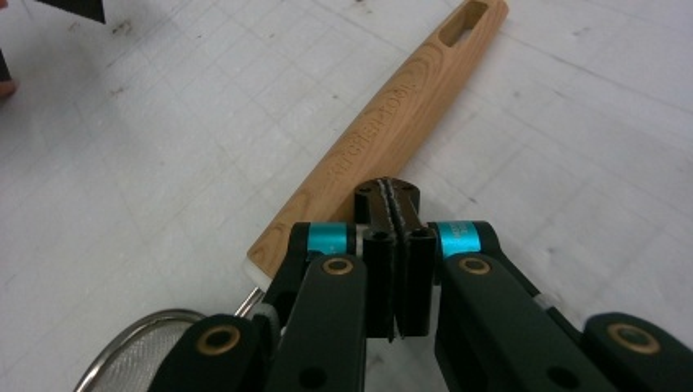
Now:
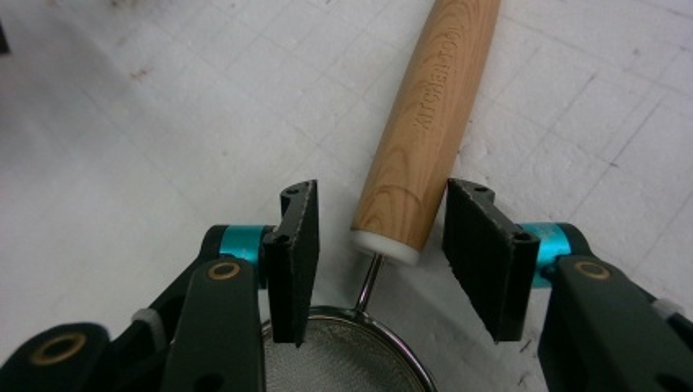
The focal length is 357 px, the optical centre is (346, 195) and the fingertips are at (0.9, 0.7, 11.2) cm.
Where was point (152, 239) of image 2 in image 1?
[92, 232]
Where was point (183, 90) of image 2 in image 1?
[145, 107]
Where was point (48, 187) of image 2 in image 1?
[30, 181]
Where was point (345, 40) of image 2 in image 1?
[277, 70]
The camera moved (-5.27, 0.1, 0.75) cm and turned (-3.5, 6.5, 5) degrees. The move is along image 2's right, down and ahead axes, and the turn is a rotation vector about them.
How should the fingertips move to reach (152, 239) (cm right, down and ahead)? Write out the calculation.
In image 1: (92, 232)
Lens distortion: small
Without the rotation = (92, 232) rotated by (3.5, -6.5, -5) degrees = (31, 238)
Disparity in x = 31 - 152 = -121 px
Pixels from centre = 31 - 346 = -315 px
Depth = (focal length * move right - pixels from centre * move ahead) / disparity = (357 * (-5.27) - (-315) * 0.75) / (-121) = (-1881.39 - (-236.25)) / (-121) = -1645.14 / (-121) = 13.6 cm
Right of the camera = (x - centre x) * depth / focal length = (152 - 346) * 13.6 / 357 = -7.4 cm
Down from the camera = (y - centre y) * depth / focal length = (239 - 195) * 13.6 / 357 = 1.7 cm
From the fingertips = (right, down, depth) - fingertips = (-7.4, 1.7, 13.6) - (0.9, 0.7, 11.2) = (-8.3, 1.0, 2.4) cm
Between the fingers? no
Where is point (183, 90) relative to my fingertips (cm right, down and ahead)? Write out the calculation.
In image 1: (145, 107)
Lens distortion: small
Without the rotation = (145, 107) rotated by (3.5, -6.5, -5) degrees = (75, 97)
Disparity in x = 75 - 183 = -108 px
Pixels from centre = 75 - 346 = -271 px
Depth = (focal length * move right - pixels from centre * move ahead) / disparity = (357 * (-5.27) - (-271) * 0.75) / (-108) = (-1881.39 - (-203.25)) / (-108) = -1678.14 / (-108) = 15.5 cm
Right of the camera = (x - centre x) * depth / focal length = (183 - 346) * 15.5 / 357 = -7.1 cm
Down from the camera = (y - centre y) * depth / focal length = (90 - 195) * 15.5 / 357 = -4.6 cm
From the fingertips = (right, down, depth) - fingertips = (-7.1, -4.6, 15.5) - (0.9, 0.7, 11.2) = (-8.0, -5.3, 4.3) cm
Between the fingers? no
